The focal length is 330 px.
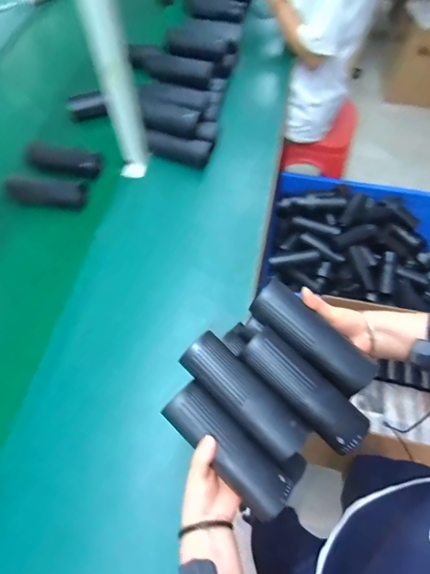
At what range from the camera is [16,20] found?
1.047 metres

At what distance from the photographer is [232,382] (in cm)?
38.2

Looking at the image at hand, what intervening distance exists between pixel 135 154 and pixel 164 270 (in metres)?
0.334

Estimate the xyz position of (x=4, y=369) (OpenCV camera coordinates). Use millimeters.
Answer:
(-521, 204, 826)

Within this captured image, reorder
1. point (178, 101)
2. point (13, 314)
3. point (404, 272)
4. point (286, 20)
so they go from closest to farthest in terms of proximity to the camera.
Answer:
point (178, 101) < point (13, 314) < point (286, 20) < point (404, 272)

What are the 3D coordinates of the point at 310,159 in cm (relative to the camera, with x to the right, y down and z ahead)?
(37.3, -49.5, 131.0)

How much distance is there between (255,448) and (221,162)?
0.681 meters

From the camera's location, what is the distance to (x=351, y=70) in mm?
2096

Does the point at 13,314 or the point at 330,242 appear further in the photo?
the point at 330,242

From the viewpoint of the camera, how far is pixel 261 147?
100.2 cm

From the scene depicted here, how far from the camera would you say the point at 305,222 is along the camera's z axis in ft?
3.857

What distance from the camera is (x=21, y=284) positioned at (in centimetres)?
91.0

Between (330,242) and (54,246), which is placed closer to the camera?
(54,246)

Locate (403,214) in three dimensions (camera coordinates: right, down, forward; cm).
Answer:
(73.1, -27.8, 129.2)

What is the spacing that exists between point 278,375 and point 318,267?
2.793 feet

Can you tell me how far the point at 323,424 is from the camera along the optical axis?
37.3cm

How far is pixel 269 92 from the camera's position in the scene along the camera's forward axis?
1.082 meters

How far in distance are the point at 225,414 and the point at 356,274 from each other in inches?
36.73

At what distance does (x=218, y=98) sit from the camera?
2.765 feet

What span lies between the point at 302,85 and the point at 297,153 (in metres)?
0.250

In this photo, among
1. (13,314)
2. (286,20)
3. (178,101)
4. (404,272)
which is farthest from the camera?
(404,272)

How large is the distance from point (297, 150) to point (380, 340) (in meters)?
1.030
